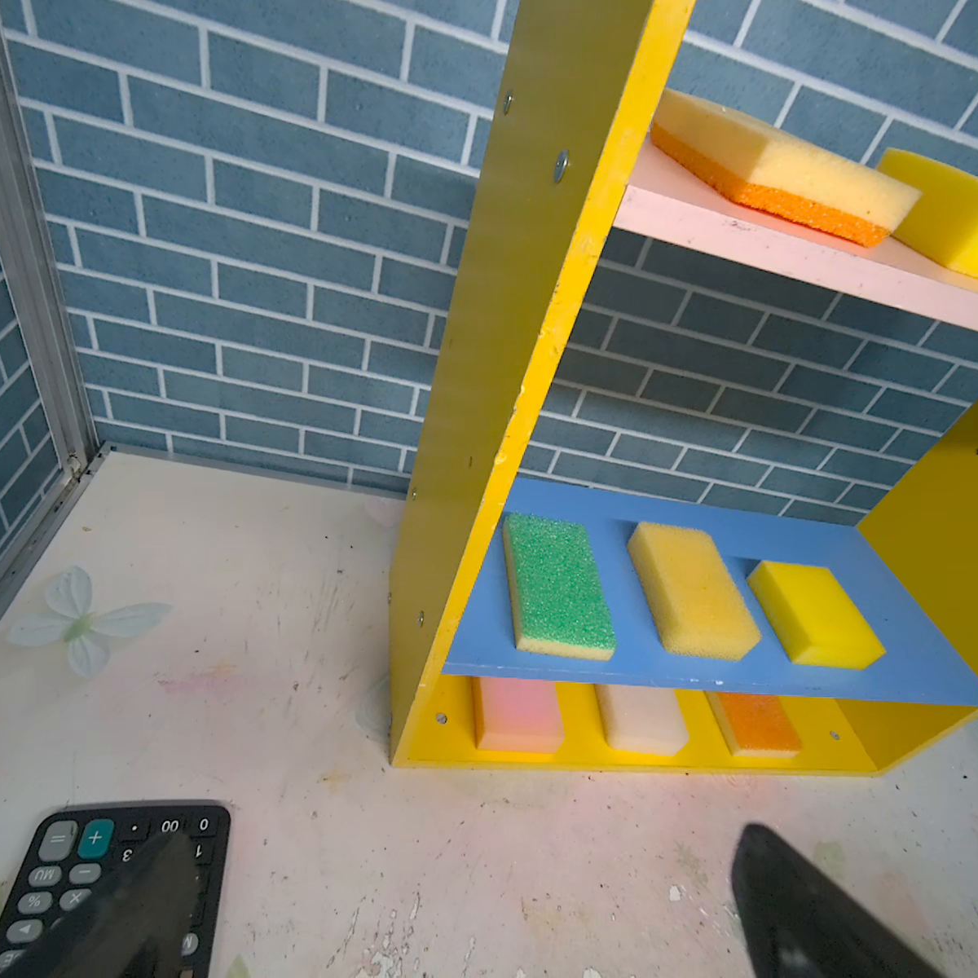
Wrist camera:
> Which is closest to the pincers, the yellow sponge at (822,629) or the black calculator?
the black calculator
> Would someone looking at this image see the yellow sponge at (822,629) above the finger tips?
yes
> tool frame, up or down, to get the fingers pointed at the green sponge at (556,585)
down
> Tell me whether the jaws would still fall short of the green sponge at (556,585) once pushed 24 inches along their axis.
no
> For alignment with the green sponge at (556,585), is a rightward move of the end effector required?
yes
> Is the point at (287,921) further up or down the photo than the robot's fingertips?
down
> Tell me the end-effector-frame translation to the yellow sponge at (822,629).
right: 11.6 inches, then down: 6.7 inches, then forward: 11.4 inches
